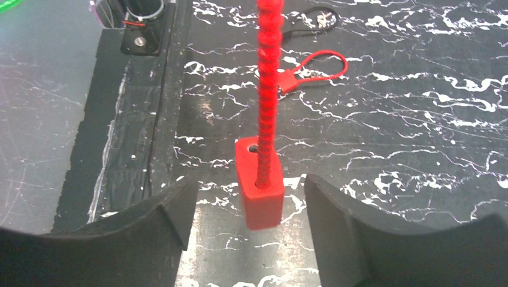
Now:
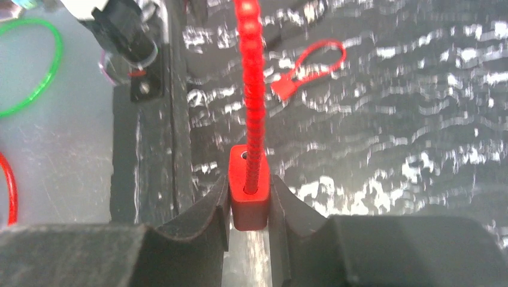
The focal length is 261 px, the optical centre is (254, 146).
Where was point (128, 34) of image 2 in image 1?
out of view
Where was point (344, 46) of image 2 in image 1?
[347, 59]
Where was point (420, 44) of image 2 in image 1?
[409, 77]
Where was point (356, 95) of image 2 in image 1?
[349, 106]
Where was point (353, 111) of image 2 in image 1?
[343, 119]
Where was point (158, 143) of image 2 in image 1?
[142, 101]
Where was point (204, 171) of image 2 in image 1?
[188, 141]
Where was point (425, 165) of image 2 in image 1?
[393, 181]
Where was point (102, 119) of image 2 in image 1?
[81, 59]
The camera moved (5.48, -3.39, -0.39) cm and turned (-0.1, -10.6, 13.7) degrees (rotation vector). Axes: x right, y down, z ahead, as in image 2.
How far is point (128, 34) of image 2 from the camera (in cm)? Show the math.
Same point in image 1: out of view, so can't triangulate
Depth: about 42.5 cm
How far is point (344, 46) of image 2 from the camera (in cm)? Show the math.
Same point in image 1: (347, 59)
Lens distortion: small
With the camera's turn undone = (347, 59) rotated by (0.1, 10.6, -13.7) degrees = (379, 24)
Disparity in x = 379 - 344 = 35 px
Pixels from centre = 379 - 254 = 125 px
Depth = (focal length * move right - pixels from centre * move ahead) / disparity = (261 * 5.48 - 125 * (-0.39)) / 35 = (1430.28 - (-48.75)) / 35 = 1479.03 / 35 = 42.3 cm
